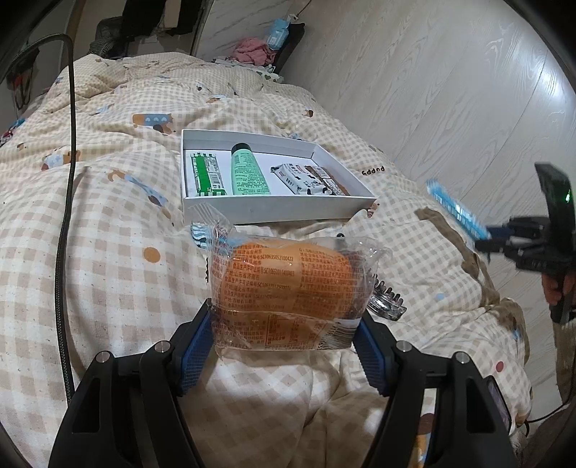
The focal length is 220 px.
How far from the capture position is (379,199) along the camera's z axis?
300mm

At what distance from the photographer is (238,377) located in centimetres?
10.0

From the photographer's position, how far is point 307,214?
26.7 centimetres

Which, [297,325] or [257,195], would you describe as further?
[257,195]

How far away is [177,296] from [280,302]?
0.195ft

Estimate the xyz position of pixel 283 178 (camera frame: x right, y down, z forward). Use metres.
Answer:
(0.002, -0.103, 0.327)

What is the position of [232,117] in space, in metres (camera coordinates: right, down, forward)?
(-0.092, -0.234, 0.351)

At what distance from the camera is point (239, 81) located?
0.711 metres

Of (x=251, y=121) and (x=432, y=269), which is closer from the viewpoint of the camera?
(x=432, y=269)

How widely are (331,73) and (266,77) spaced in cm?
37.1

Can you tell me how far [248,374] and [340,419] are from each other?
64mm

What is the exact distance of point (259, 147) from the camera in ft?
1.213

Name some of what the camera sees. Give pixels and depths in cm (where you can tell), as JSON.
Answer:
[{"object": "white printed packet", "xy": [302, 178], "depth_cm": 32.0}, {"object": "black cable", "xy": [68, 180]}, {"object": "green-and-white packet", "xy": [207, 173], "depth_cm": 26.3}, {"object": "brown-edged bar", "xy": [333, 184], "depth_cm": 34.7}, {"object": "mint-green tube", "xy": [248, 173], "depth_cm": 28.1}, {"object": "clear-wrapped orange bun", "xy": [288, 288]}]

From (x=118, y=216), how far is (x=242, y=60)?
1599 millimetres

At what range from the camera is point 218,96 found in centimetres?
40.8

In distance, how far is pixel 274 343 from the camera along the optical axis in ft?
0.299

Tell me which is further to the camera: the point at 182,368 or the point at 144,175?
the point at 144,175

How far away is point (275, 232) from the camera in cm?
26.1
